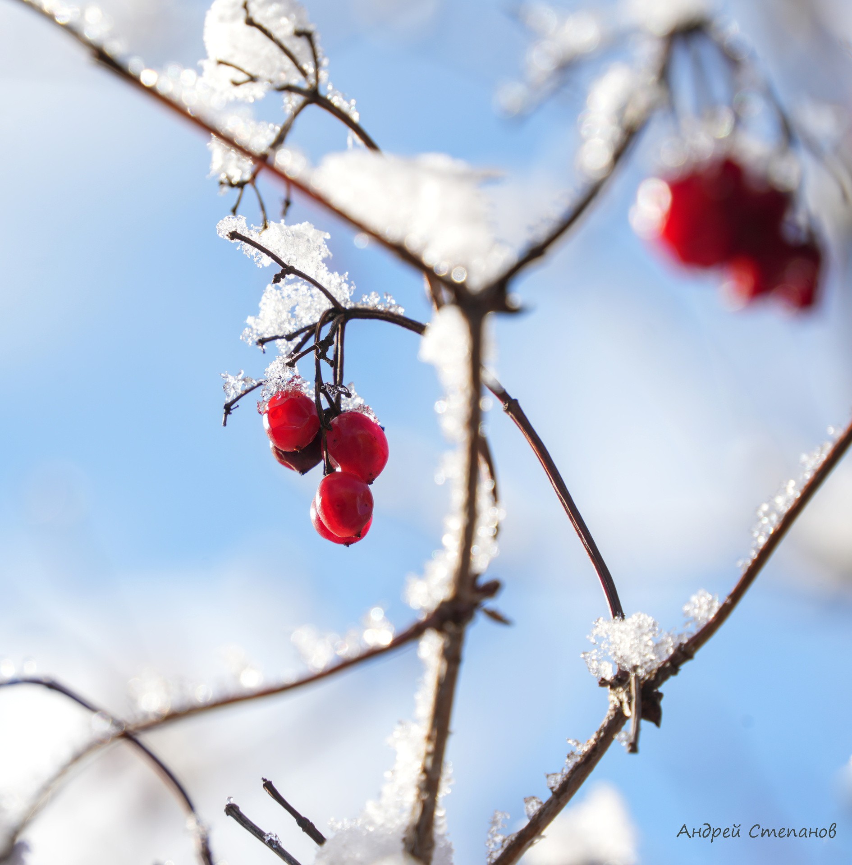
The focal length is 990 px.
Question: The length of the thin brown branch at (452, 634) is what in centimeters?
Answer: 7 centimetres.

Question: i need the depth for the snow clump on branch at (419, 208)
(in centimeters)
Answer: 14 centimetres.

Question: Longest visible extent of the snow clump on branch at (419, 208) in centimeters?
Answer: 3 centimetres.

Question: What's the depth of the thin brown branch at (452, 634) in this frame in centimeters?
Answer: 13 centimetres.

